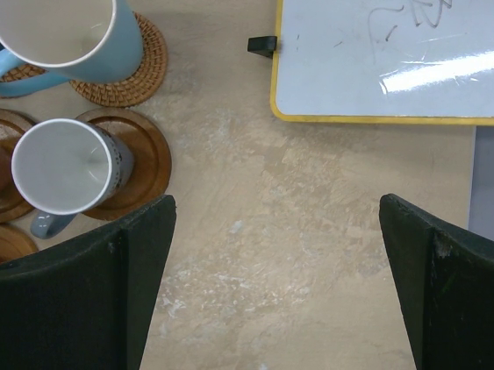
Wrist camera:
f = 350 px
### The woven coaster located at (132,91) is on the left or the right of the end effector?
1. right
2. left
2

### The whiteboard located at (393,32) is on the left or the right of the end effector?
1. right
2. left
1

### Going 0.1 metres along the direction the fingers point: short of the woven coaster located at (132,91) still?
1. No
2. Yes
2

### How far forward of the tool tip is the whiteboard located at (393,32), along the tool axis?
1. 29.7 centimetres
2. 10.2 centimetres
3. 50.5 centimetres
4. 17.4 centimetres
4

